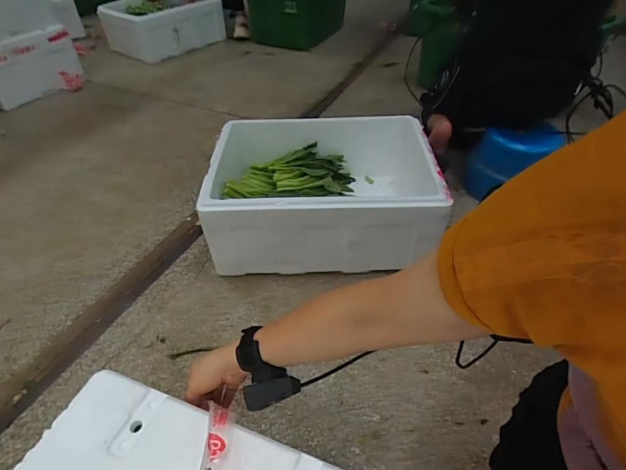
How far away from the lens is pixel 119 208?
119.3 cm

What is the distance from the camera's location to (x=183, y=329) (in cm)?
88.2

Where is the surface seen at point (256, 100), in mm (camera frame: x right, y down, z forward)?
(-260, -619, 1741)

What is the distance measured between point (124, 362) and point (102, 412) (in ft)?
1.203

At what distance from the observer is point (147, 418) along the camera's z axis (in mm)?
488

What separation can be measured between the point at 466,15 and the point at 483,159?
0.610 meters

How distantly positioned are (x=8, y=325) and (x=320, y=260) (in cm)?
75.9

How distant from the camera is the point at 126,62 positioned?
220.0 cm

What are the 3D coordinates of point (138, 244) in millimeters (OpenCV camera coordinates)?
(-504, 28, 1097)

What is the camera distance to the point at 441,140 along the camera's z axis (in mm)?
1164

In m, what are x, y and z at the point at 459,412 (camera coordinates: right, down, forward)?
(0.291, 0.352, 0.752)

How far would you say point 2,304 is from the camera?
3.111 feet

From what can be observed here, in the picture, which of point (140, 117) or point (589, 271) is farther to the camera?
point (140, 117)

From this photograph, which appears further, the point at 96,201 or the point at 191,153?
the point at 191,153

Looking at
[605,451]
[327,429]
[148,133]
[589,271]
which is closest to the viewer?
[589,271]

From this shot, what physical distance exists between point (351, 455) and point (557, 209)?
0.645 meters

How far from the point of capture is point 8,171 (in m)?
1.362

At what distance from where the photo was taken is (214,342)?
863mm

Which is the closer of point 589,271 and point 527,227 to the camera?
point 589,271

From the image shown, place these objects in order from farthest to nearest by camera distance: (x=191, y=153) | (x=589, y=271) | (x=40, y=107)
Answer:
(x=40, y=107) > (x=191, y=153) > (x=589, y=271)

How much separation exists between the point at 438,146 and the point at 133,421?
3.497ft

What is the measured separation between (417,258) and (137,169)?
1031mm

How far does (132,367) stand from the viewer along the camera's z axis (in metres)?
0.816
